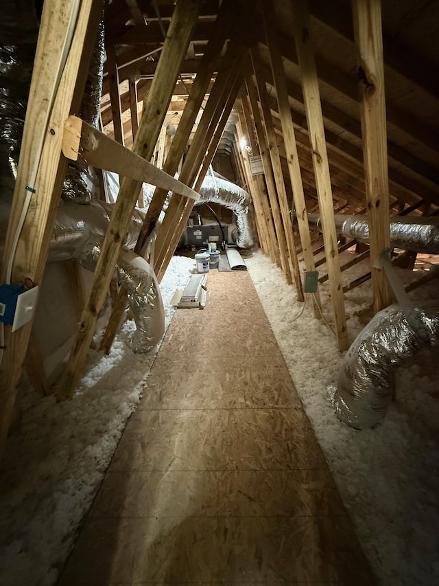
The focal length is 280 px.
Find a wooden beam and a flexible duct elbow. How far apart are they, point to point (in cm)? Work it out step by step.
Wooden beam: at (277, 171), depth ≈ 244.2 cm
Flexible duct elbow: at (137, 294), depth ≈ 178.2 cm
Difference across the image ≈ 150.1 cm
Depth difference = 244.2 - 178.2 = 66.0 cm
Straight-line distance = sqrt(difference across the image^2 + depth difference^2) = sqrt(150.1^2 + 66.0^2) = 164.0 cm
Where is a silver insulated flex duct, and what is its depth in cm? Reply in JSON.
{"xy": [127, 270], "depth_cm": 173.5}
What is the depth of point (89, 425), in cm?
145.0
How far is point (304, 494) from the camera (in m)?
1.194
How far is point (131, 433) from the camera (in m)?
1.450
